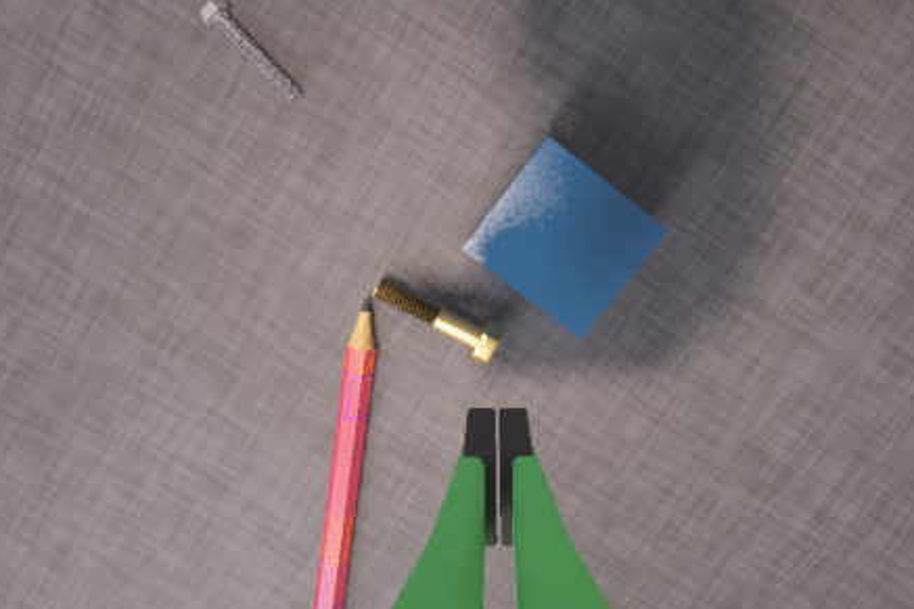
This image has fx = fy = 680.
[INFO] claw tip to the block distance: 6.7 centimetres.
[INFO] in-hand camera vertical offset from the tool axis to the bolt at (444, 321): 1.7 centimetres up.
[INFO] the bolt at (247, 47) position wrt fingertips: 7.6 centimetres to the left, 10.2 centimetres up and 6.6 centimetres forward.
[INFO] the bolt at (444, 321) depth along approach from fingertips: 5.9 centimetres.
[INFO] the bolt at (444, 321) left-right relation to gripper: Left.
